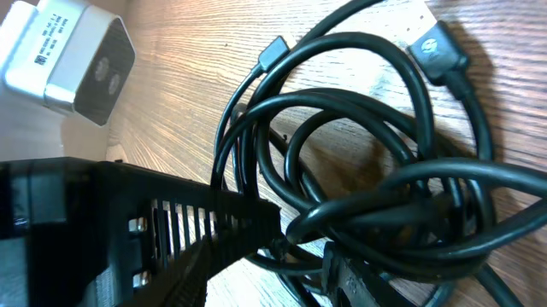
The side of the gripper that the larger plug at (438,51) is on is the right.
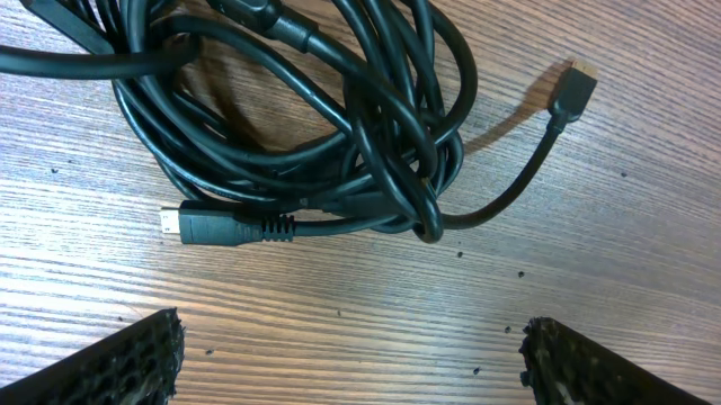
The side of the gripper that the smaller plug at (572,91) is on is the right.
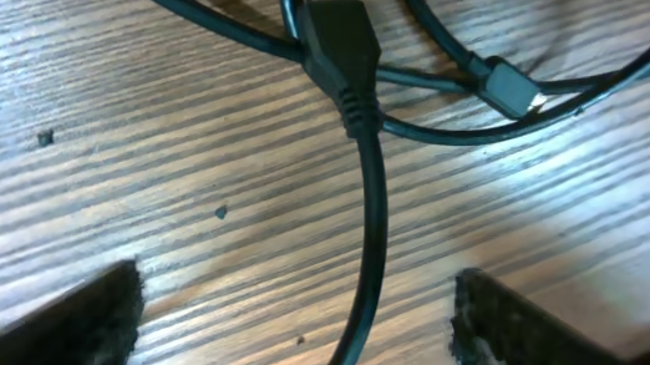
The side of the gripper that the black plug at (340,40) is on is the right.
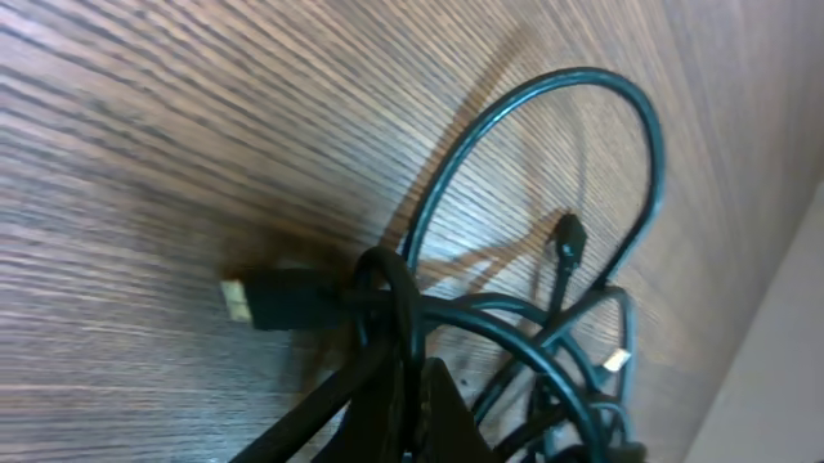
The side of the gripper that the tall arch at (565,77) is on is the right.
